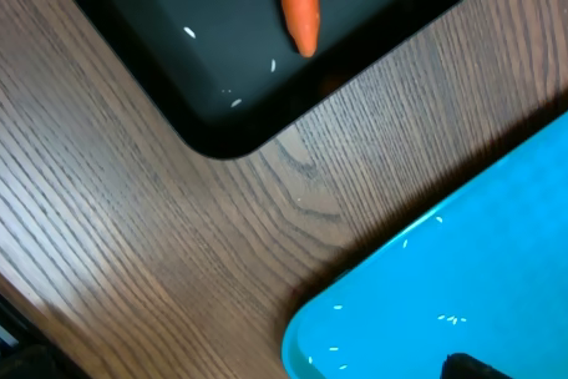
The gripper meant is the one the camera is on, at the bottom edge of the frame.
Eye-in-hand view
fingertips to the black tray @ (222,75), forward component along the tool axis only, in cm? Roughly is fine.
Roughly 15 centimetres ahead of the tips.
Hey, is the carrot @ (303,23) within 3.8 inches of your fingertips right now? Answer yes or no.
No.
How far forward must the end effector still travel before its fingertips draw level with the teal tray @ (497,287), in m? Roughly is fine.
0.17 metres from the fingertips.
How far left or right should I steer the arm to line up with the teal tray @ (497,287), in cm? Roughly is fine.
Best guess: 18 centimetres right.
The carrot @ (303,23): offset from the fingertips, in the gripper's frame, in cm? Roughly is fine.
The TCP reaches the carrot @ (303,23) after a tool-frame translation of 3 centimetres right, 7 centimetres up and 14 centimetres forward.
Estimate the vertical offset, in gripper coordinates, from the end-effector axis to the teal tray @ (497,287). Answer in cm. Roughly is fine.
In the gripper's own frame, the vertical correction needed to align with the teal tray @ (497,287) is 10 centimetres down.
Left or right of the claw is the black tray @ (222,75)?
Confirmed: left.
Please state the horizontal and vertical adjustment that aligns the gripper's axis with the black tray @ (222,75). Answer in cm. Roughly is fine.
It's 1 centimetre left and 5 centimetres up in the gripper's frame.
